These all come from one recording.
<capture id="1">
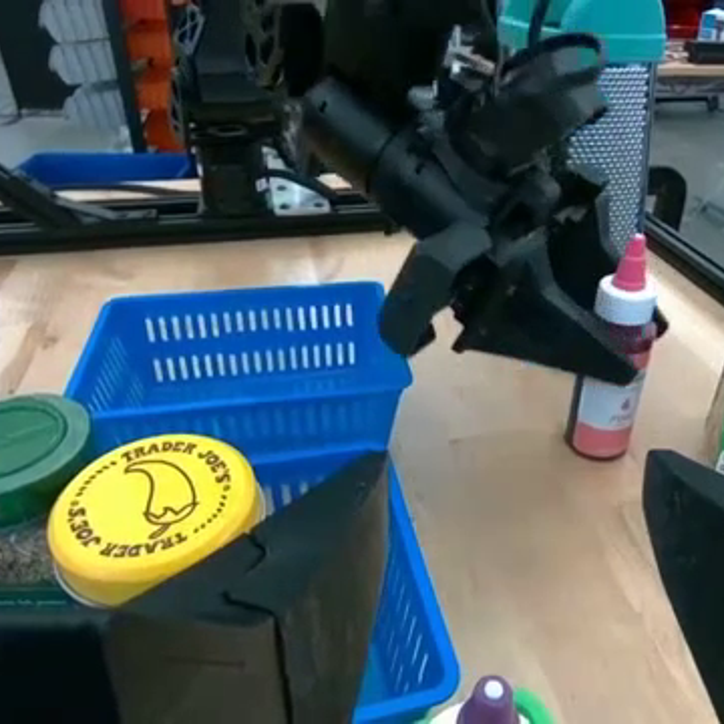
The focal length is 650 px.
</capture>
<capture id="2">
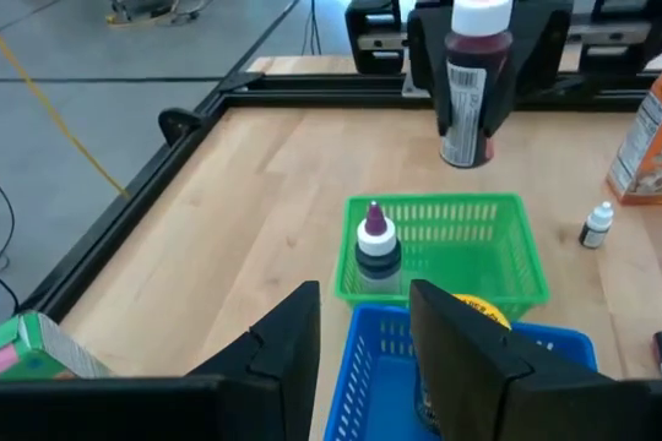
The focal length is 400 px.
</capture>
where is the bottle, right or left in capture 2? Right.
